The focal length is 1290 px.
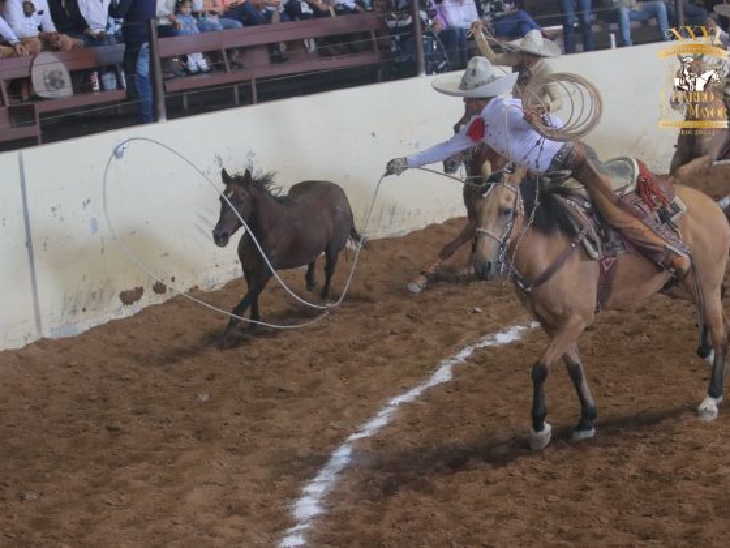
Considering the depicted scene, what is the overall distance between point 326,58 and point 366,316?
4059mm

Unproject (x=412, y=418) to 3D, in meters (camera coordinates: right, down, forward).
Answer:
(0.29, 0.89, 7.92)

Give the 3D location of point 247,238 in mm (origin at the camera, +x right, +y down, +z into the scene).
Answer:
(-947, -288, 10320)

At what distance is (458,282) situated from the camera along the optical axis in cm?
1126

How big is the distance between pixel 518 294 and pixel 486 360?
191cm

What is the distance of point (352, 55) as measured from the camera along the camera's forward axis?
44.4 feet

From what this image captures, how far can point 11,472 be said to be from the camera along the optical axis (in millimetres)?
7435

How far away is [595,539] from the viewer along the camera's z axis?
18.9 feet

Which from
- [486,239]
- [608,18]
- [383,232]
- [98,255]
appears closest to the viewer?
[486,239]

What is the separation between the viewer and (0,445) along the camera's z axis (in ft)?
26.1

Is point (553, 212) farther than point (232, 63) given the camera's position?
No

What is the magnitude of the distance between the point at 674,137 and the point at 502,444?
936 cm

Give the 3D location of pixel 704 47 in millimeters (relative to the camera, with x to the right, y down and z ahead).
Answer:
(3633, -2420, 13799)

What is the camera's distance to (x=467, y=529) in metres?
6.07

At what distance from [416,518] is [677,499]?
125 centimetres

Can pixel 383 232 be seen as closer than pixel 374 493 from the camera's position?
No

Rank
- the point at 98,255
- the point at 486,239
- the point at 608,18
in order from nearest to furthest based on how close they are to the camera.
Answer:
the point at 486,239 → the point at 98,255 → the point at 608,18

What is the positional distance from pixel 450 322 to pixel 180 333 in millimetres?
2154

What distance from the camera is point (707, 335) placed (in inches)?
315

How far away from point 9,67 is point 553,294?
595 cm

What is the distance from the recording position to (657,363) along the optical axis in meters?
8.46

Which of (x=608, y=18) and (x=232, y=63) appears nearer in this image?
(x=232, y=63)

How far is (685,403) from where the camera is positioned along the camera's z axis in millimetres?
7580
